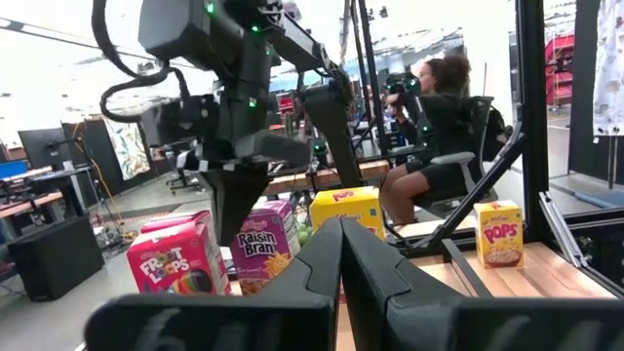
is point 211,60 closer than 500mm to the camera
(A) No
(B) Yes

(B) Yes

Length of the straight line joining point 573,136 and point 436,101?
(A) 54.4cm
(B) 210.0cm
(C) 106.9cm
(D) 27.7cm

(B) 210.0cm

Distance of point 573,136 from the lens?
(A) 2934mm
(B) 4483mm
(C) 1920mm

(A) 2934mm

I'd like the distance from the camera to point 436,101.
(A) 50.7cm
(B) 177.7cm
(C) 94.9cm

(B) 177.7cm

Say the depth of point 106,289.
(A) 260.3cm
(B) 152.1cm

(A) 260.3cm

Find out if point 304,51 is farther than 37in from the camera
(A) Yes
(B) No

(B) No

